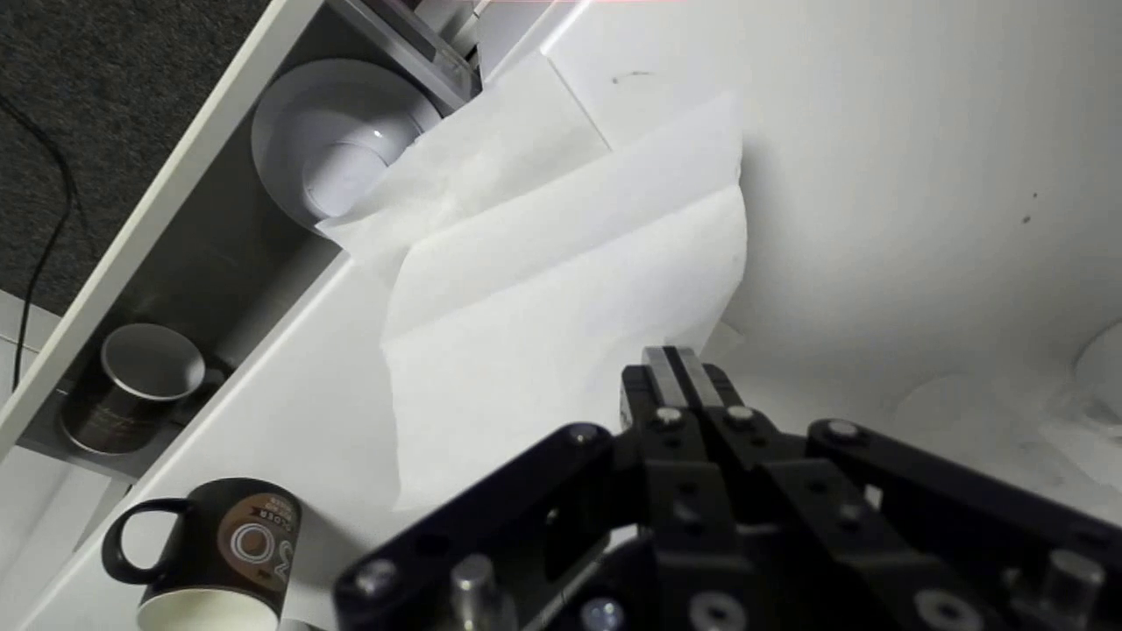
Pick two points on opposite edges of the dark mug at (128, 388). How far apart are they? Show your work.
Actual size ≈ 8.1 cm
Edges: (97, 358), (163, 422)
Size in pixels = sqrt((163 - 97)^2 + (422 - 358)^2) = 92 px
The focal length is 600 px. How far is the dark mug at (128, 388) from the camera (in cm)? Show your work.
Distance from the camera = focal length * actual size / size in pixels = 600 * 8.1 / 92 = 52.8 cm
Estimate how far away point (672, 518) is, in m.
0.089
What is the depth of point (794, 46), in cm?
31.0
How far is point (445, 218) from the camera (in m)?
0.342
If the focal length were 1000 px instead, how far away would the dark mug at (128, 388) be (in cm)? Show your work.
Distance from the camera = focal length * actual size / size in pixels = 1000 * 8.1 / 92 = 88.0 cm
